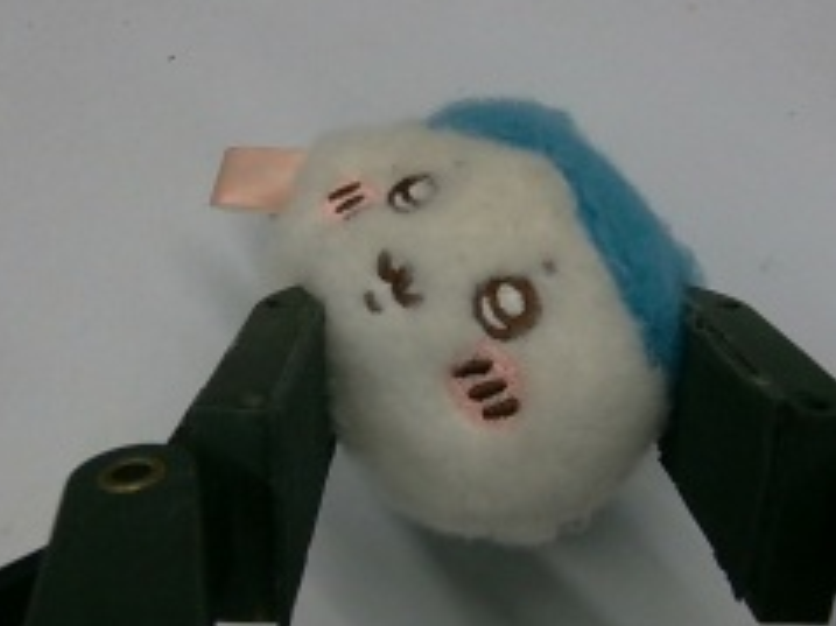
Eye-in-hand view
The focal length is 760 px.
**Question:** To pick up the small plush toy at column 498, row 271, how wide is it across? Reply in plain English.
**Answer:** 1.5 inches wide.

